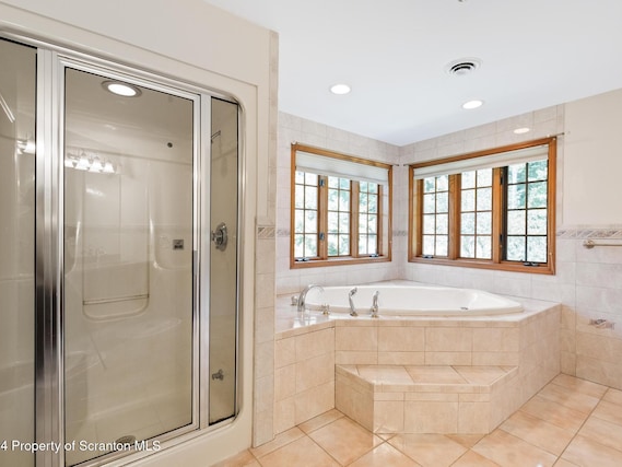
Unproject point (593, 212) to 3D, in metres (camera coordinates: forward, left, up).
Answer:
(2.50, -2.27, 0.17)

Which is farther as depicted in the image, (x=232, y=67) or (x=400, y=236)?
(x=400, y=236)

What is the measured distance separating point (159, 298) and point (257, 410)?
82 cm

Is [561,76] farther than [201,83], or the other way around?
[561,76]

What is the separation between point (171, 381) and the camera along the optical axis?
1.72 metres

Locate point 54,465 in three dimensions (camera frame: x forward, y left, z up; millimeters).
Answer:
(1346, 1069, -966)

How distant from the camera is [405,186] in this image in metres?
3.94

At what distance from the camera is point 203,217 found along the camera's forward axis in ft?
5.57

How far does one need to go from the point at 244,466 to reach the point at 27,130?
180 cm

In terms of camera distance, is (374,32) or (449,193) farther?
(449,193)

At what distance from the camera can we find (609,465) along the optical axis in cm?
159

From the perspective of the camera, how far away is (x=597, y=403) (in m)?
2.20

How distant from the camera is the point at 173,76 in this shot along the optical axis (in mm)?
1500

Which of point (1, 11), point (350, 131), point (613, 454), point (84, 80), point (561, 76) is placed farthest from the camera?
point (350, 131)

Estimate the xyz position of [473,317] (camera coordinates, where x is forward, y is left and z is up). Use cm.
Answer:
(225, -117, -60)

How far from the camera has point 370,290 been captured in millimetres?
3279

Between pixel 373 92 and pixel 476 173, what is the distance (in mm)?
1590

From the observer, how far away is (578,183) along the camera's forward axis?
101 inches

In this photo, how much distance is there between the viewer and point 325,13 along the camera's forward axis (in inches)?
64.1

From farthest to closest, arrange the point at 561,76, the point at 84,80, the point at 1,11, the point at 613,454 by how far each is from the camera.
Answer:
the point at 561,76, the point at 613,454, the point at 84,80, the point at 1,11

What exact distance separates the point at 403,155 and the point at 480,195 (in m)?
1.06

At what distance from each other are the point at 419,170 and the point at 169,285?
10.3 feet

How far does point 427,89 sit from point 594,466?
2.51 meters
